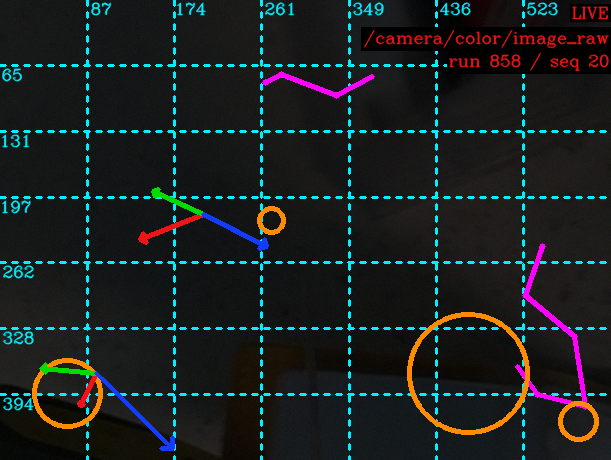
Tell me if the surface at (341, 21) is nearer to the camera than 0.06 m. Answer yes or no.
no

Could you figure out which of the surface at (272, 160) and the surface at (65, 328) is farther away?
surface at (65, 328)

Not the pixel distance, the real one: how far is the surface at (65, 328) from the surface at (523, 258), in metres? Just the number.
0.179

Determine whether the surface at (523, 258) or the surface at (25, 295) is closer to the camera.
surface at (523, 258)

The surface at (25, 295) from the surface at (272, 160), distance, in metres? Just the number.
0.131

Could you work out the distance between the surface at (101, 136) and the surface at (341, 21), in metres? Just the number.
0.151

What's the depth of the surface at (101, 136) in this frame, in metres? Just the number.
0.288

